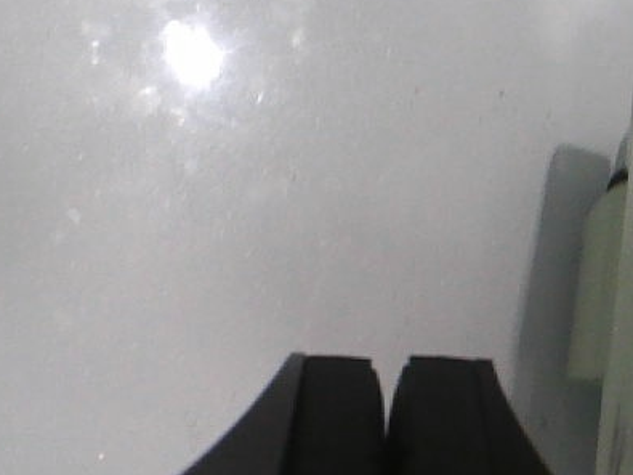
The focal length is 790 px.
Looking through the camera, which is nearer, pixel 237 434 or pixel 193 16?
pixel 237 434

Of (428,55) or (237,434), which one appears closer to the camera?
(237,434)

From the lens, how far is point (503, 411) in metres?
0.099

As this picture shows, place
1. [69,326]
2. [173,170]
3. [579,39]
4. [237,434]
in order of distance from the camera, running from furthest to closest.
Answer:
1. [579,39]
2. [173,170]
3. [69,326]
4. [237,434]

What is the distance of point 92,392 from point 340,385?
0.219 metres

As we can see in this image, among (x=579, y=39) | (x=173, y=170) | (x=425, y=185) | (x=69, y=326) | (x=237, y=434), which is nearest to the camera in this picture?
(x=237, y=434)

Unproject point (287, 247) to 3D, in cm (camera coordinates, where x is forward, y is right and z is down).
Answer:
(33.7, -1.2, 0.4)

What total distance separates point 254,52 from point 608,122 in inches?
7.13

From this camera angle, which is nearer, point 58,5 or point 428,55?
point 58,5

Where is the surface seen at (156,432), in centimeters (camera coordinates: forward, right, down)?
(30.6, -6.0, 7.3)

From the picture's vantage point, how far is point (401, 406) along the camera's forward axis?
0.103 metres

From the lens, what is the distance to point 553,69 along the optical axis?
0.393 meters

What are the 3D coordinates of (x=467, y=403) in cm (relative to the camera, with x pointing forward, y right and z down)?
(10.1, 2.0, 2.2)

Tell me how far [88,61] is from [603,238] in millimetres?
229

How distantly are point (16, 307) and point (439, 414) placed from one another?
0.798 feet

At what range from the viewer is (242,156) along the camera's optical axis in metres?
0.343

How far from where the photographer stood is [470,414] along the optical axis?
0.099m

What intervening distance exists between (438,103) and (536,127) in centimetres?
5.2

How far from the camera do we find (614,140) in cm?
39.1

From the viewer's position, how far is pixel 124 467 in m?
0.300

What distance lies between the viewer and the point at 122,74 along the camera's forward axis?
34.0cm

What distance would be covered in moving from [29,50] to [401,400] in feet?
0.914

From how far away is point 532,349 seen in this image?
1.153 ft
